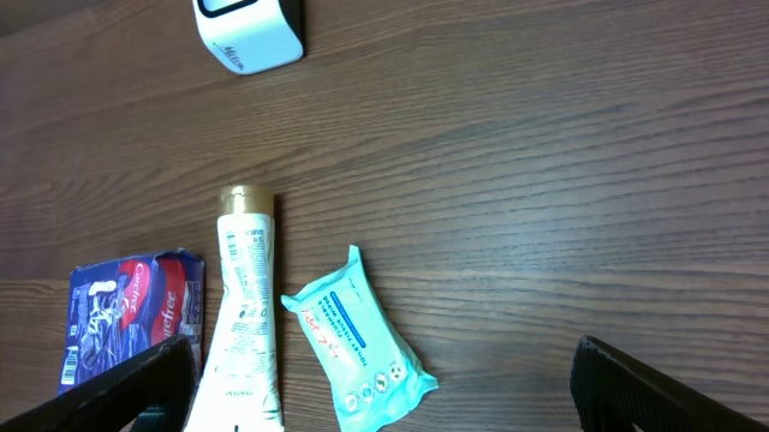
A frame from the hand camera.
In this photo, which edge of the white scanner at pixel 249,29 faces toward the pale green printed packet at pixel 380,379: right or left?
right
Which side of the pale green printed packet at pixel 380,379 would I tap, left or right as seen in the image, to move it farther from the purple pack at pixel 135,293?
left
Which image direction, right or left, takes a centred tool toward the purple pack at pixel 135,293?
left
